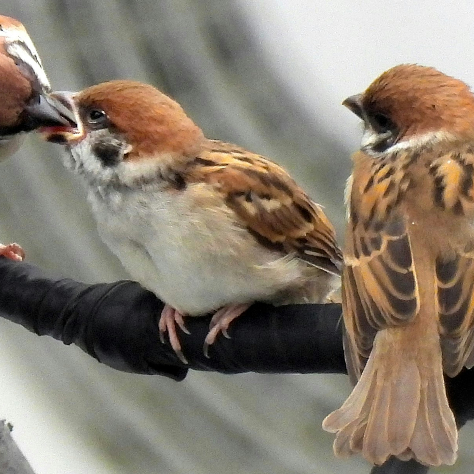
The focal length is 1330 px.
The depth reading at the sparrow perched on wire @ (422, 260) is 0.403m.
